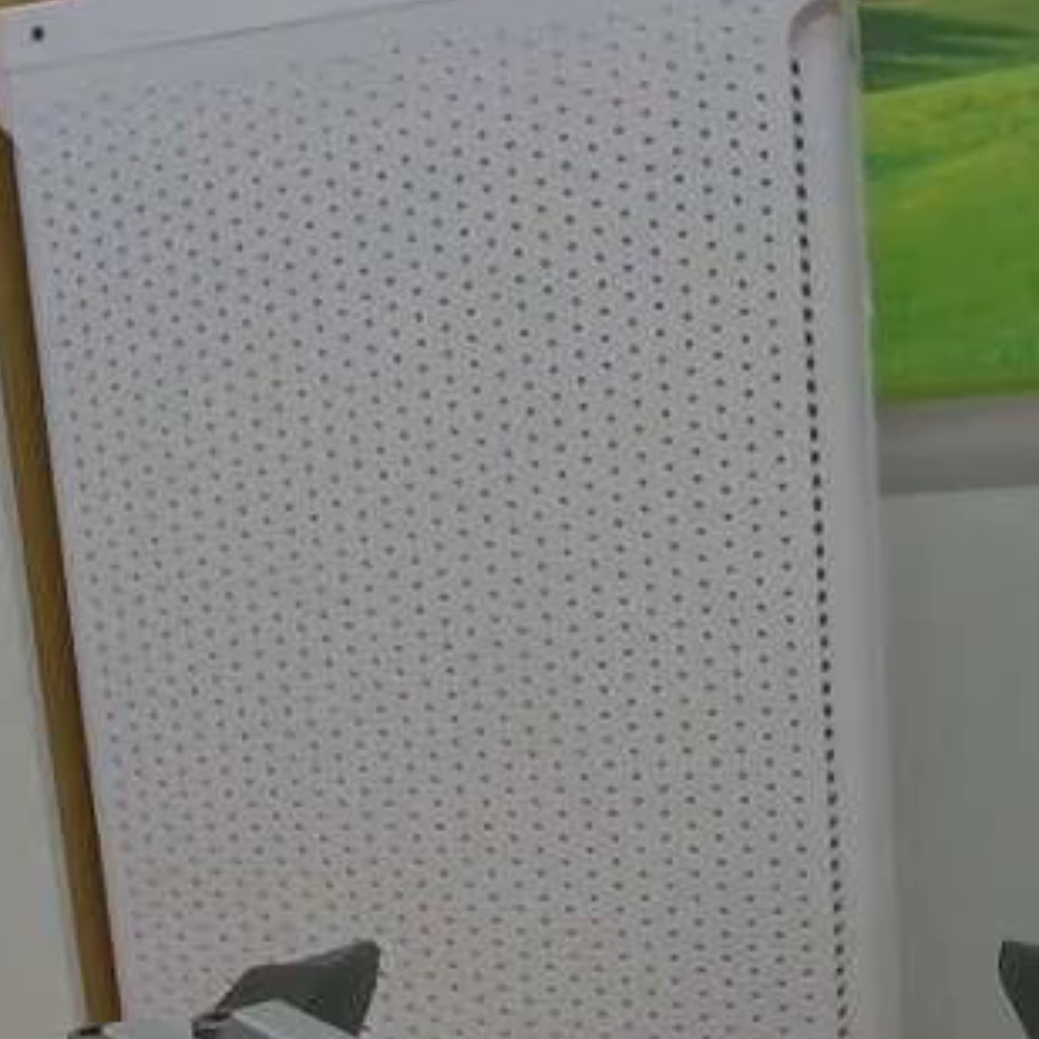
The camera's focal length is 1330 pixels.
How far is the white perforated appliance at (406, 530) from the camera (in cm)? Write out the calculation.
Physical size ≈ 54.5 cm
Edge pixels: (68, 577), (870, 466)
Apparent size = √((870 − 68)² + (577 − 466)²) = 810 px
Depth = focal length × physical size ÷ apparent size = 1330 × 54.5 ÷ 810 = 89.5 cm
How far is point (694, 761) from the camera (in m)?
0.83
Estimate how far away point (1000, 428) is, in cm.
122.5
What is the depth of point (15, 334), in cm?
90.3
